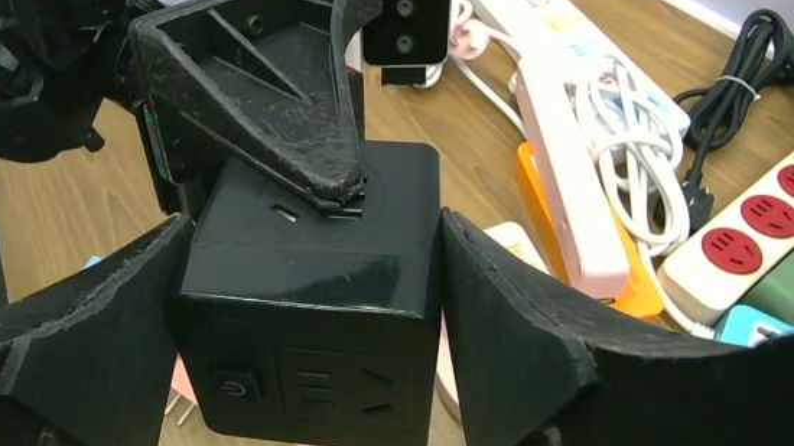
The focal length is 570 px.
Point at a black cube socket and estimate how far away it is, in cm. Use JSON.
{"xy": [305, 311], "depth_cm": 11.7}
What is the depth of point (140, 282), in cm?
11.0
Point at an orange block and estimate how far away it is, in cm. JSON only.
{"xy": [641, 300], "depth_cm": 37.2}
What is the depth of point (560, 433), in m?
0.07
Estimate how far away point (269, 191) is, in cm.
14.5
